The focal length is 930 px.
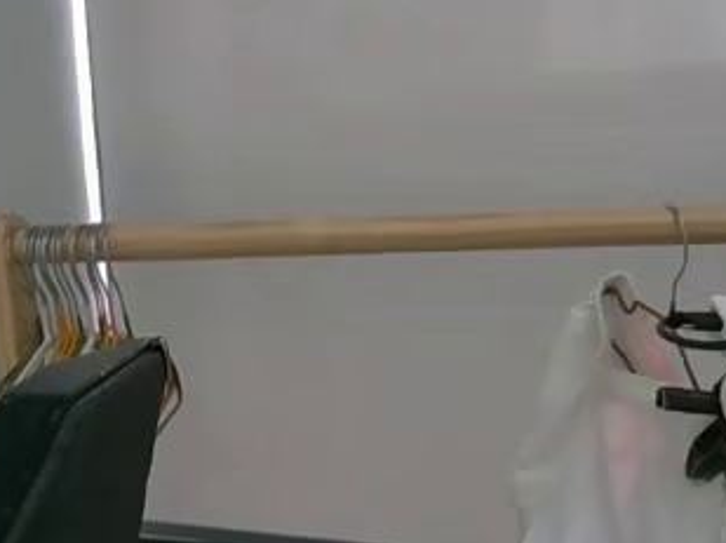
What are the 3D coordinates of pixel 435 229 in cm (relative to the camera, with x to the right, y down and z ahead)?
(6.2, -3.4, 77.0)

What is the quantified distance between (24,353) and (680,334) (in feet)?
1.75

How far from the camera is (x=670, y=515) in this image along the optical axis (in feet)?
1.93

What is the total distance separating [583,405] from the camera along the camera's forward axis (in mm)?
637

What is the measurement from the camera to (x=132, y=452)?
9.2 cm

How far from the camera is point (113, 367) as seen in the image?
0.297 ft

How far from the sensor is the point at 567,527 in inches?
25.96

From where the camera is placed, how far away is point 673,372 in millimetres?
564

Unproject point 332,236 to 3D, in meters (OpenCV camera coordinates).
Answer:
(-0.024, -0.029, 0.795)

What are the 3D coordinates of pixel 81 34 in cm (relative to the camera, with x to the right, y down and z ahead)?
(-39.9, -33.7, 134.4)

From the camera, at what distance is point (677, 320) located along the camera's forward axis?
1.710ft

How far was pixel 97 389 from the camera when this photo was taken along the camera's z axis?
0.08 m

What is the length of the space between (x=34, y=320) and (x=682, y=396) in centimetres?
52.9

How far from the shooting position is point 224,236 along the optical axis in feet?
2.67
